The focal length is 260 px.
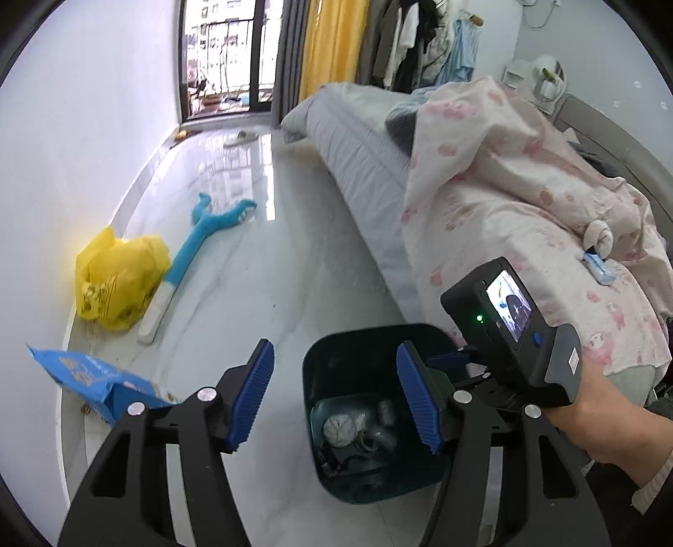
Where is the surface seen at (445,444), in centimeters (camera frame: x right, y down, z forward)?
(3.5, 5.3, 6.5)

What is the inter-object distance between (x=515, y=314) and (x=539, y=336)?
30 mm

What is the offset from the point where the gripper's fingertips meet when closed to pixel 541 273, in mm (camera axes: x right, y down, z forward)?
(244, -41, 102)

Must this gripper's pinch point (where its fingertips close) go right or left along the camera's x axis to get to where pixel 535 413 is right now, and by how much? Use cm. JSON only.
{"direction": "right", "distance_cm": 7.2}

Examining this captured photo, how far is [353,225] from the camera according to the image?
3.079ft

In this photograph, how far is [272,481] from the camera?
39.9 cm

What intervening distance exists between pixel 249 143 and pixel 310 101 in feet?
1.976

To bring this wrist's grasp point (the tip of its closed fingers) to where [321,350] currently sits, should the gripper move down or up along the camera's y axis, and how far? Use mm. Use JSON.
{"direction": "down", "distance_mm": 59}

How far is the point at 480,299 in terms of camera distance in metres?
0.139

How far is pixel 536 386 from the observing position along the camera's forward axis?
111 millimetres

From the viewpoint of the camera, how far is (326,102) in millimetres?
828

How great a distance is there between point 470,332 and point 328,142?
80.2 cm

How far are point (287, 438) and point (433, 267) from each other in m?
0.444

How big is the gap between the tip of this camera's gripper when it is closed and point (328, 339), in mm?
200

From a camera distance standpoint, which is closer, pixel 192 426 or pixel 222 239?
pixel 192 426

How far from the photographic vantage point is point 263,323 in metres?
0.642

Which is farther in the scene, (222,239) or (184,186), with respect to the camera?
(184,186)

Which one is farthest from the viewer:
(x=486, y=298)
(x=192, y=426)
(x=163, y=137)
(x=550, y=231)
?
(x=163, y=137)

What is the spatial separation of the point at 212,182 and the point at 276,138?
63.9 cm

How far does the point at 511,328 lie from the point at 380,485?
44.2cm

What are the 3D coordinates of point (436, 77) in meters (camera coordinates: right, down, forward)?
(0.831, -1.642, 1.509)

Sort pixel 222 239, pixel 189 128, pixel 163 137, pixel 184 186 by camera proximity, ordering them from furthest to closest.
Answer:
pixel 189 128 > pixel 163 137 > pixel 184 186 > pixel 222 239

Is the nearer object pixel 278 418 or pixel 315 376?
pixel 315 376

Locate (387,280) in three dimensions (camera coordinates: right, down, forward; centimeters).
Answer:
(11.0, 0.2, 52.9)

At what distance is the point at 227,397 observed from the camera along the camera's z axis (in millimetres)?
82

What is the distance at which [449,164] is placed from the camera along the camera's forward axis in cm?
31.6

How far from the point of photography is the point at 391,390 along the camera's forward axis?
520mm
